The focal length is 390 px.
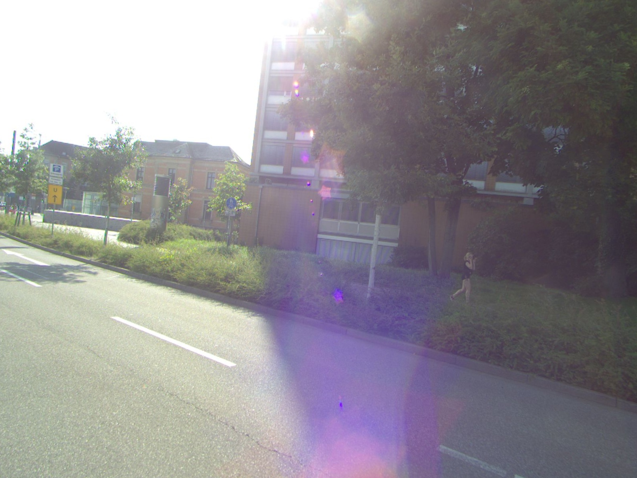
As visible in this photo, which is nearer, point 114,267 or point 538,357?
point 538,357

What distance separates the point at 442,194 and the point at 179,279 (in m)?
7.02

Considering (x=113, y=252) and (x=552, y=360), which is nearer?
(x=552, y=360)

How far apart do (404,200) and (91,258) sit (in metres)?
12.6

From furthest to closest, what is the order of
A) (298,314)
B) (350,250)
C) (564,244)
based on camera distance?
(350,250) → (564,244) → (298,314)

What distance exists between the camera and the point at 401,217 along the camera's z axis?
26907 millimetres

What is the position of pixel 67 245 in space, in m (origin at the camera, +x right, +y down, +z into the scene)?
(-10.17, 0.24, 15.88)

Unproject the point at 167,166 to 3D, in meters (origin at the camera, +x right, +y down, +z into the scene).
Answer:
(-22.61, -10.36, 58.78)

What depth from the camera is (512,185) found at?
121ft

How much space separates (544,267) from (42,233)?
2778cm

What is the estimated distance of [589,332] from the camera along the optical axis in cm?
574

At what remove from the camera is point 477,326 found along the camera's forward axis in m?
6.21

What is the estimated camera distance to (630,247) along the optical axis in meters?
18.7

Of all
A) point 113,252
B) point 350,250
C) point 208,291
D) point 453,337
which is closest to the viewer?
point 453,337

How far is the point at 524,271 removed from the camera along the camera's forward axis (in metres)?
21.6

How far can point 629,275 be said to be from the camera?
17.7m

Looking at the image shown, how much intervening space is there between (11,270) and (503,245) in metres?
22.4

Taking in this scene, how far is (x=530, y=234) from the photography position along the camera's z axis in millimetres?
24367

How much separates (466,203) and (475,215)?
932 mm

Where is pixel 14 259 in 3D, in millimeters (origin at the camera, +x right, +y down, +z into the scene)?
(-9374, 626, 12040)

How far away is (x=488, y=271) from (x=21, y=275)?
860 inches

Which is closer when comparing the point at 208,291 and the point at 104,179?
the point at 208,291

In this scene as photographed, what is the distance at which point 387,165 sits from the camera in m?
7.90
